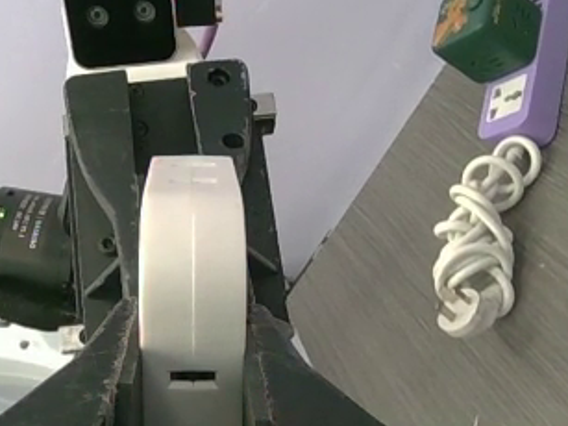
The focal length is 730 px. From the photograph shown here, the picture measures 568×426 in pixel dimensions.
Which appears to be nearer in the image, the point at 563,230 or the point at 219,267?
the point at 219,267

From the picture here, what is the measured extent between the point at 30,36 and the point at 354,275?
1.292 ft

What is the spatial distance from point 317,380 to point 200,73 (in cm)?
17.3

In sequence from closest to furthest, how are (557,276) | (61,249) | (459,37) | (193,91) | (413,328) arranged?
1. (193,91)
2. (61,249)
3. (557,276)
4. (459,37)
5. (413,328)

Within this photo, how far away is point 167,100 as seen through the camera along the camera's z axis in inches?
10.19

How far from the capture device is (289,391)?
9.4 cm

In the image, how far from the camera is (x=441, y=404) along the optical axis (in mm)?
545

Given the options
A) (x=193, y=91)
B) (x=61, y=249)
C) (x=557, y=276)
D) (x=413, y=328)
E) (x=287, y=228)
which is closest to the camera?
(x=193, y=91)

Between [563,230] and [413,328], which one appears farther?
[413,328]

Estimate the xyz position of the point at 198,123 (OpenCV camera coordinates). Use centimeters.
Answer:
(-2.9, -3.0, 24.1)

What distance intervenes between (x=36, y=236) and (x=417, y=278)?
0.390 m

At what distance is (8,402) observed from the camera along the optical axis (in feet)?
1.603

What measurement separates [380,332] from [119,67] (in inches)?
16.52

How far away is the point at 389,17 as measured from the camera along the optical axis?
30.47 inches

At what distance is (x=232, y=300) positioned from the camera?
0.362 ft

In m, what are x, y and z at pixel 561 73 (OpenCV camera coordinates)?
(0.212, -0.107, 0.581)

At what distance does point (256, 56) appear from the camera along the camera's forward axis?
75.7 centimetres

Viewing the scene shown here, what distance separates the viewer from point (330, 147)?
822mm

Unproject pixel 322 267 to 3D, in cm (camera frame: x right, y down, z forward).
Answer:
(3.9, 5.8, 77.1)

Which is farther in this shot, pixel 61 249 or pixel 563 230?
pixel 563 230

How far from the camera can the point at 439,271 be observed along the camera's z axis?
535 mm

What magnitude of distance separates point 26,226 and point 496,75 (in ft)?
1.349

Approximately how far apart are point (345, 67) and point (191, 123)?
55.5 centimetres
